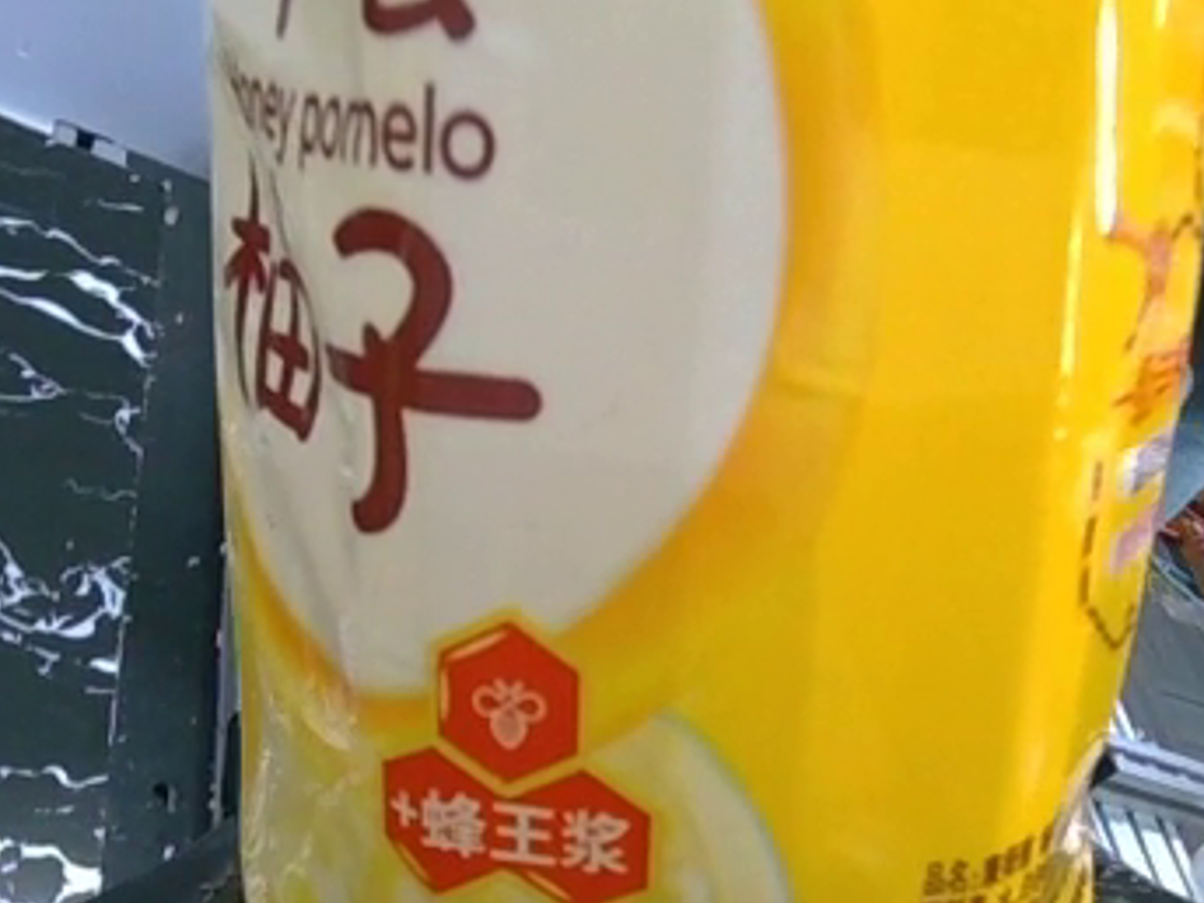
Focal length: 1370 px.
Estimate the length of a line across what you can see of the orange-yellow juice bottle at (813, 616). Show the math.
Real span: about 5.0 cm
Edge pixels: (239, 616), (1132, 616)
Span in pixels = 1132 - 239 = 893 px
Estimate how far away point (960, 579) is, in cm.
6.8
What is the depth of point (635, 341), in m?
0.063
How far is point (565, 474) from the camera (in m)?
0.065
